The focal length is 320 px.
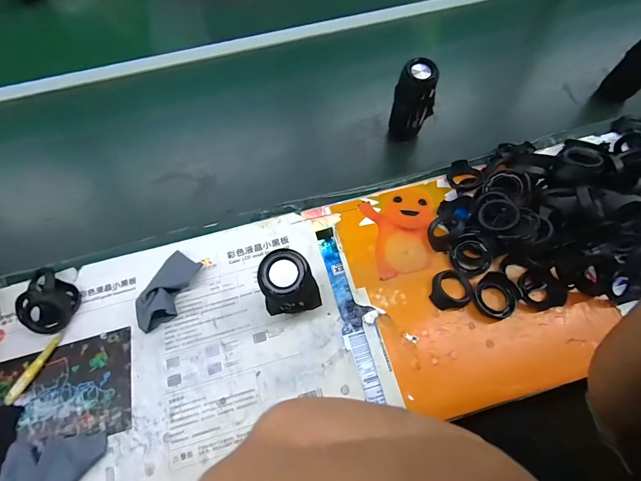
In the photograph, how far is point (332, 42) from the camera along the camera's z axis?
876 millimetres

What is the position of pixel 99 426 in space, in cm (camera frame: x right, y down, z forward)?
(-30.6, 25.8, 44.9)

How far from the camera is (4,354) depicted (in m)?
0.500

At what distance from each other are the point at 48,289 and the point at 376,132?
0.663m

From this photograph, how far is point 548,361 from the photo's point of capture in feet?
1.517

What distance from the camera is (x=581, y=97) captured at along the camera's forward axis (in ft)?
2.413

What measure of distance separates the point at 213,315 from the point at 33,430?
278 millimetres

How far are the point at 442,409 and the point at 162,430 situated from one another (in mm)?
383

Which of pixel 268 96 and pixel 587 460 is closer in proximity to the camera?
pixel 587 460

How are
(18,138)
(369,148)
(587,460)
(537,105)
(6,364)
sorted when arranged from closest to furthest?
(587,460) → (6,364) → (369,148) → (537,105) → (18,138)

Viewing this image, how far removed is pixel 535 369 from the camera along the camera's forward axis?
460 mm

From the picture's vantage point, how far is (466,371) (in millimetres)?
460

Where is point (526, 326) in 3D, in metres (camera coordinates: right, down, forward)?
(0.310, 0.130, 0.488)

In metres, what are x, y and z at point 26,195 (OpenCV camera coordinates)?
(-1.069, -0.164, 1.179)

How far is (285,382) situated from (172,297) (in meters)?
0.225

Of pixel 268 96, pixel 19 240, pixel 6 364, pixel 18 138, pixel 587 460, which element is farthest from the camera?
pixel 19 240

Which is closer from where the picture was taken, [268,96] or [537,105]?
[537,105]

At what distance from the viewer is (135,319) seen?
0.515m

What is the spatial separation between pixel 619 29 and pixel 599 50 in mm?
50

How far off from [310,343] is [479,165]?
44.9 cm

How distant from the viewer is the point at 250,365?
0.479 meters

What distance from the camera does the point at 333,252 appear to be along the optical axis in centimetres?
55.5
